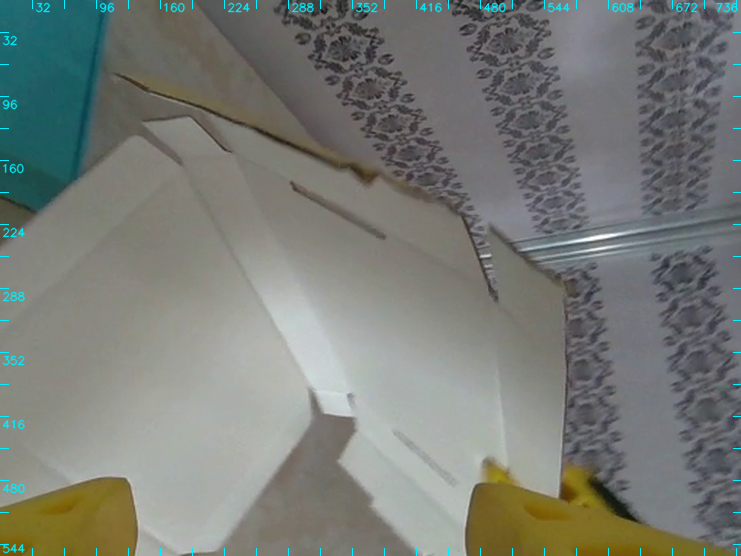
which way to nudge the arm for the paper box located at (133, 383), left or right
It's left for the paper box located at (133, 383).

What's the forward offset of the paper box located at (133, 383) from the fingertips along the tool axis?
Roughly 15.7cm ahead of the tips.

